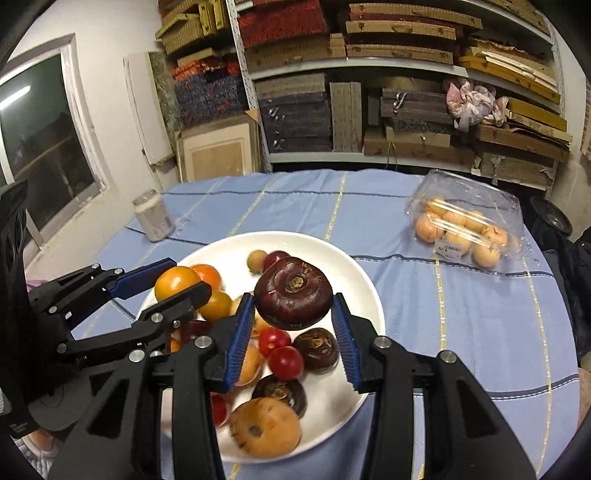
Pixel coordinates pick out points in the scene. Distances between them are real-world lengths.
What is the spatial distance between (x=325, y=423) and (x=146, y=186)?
61.93 inches

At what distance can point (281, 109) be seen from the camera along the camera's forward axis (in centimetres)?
109.7

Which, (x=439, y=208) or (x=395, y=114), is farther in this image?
(x=395, y=114)

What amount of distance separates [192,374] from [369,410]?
160 millimetres

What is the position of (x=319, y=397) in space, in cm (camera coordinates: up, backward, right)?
(-12.6, -15.2, 2.2)

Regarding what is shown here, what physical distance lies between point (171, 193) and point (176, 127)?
1137 millimetres

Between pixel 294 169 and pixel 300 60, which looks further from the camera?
pixel 294 169

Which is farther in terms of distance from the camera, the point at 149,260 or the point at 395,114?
the point at 395,114

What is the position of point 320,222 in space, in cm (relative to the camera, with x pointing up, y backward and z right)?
(3.3, -35.3, 4.4)

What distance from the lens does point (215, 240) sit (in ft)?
1.18

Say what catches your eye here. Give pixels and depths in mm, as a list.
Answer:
- small white jar (152, 219): 366 mm
- dark purple fruit (293, 292): 116 mm
- blue cloth (461, 302): 196 mm

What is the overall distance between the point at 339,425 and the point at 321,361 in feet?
0.19

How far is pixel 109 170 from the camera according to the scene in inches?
38.45

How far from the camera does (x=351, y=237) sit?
313mm

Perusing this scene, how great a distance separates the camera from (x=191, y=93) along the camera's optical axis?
119.7 cm

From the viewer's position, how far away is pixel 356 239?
31.0cm

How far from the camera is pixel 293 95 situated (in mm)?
1026

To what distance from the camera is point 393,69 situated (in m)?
0.81
